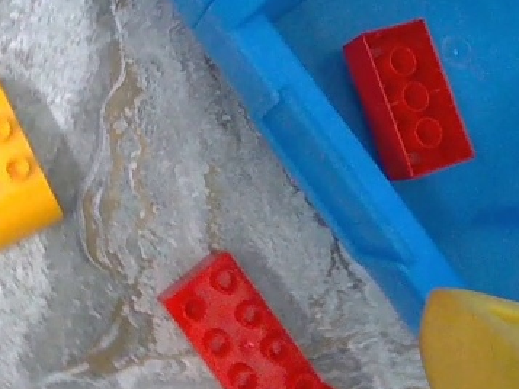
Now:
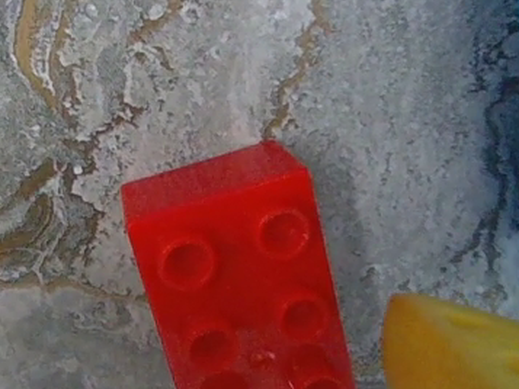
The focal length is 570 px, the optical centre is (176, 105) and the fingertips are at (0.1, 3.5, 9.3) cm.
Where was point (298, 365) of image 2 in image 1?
[265, 343]
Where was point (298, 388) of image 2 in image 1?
[268, 352]
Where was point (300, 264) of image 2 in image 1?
[242, 294]
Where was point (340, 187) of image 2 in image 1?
[256, 260]
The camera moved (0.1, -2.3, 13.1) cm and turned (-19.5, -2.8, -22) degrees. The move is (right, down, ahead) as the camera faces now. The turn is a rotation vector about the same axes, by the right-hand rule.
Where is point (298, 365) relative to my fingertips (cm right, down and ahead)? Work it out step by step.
Match in image 1: (265, 343)
Lens distortion: small
Corrected for the turn = (265, 343) rotated by (19.5, 2.8, 22) degrees = (231, 161)
Shift in y = 161 − 365 = -204 px
Pixels from centre = 161 − 105 = 56 px
Depth = (focal length × move down − pixels from centre × move ahead) / shift = (570 × (-2.3) − 56 × 13.1) / (-204) = (-1311 − 733.6) / (-204) = -2044.6 / (-204) = 10.0 cm
Right of the camera = (x − centre x) × depth / focal length = (298 − 176) × 10.0 / 570 = 2.1 cm
Down from the camera = (y − centre y) × depth / focal length = (365 − 105) × 10.0 / 570 = 4.6 cm
Offset = (right, down, depth) − fingertips = (2.1, 4.6, 10.0) − (0.1, 3.5, 9.3) = (2.0, 1.1, 0.7) cm
Between the fingers? maybe
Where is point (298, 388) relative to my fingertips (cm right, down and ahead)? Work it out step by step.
Match in image 1: (268, 352)
Lens distortion: small
Corrected for the turn = (268, 352) rotated by (19.5, 2.8, 22) degrees = (231, 169)
Shift in y = 169 − 388 = -219 px
Pixels from centre = 169 − 105 = 64 px
Depth = (focal length × move down − pixels from centre × move ahead) / shift = (570 × (-2.3) − 64 × 13.1) / (-219) = (-1311 − 838.4) / (-219) = -2149.4 / (-219) = 9.8 cm
Right of the camera = (x − centre x) × depth / focal length = (298 − 176) × 9.8 / 570 = 2.1 cm
Down from the camera = (y − centre y) × depth / focal length = (388 − 105) × 9.8 / 570 = 4.9 cm
Offset = (right, down, depth) − fingertips = (2.1, 4.9, 9.8) − (0.1, 3.5, 9.3) = (2.0, 1.4, 0.5) cm
Between the fingers? maybe
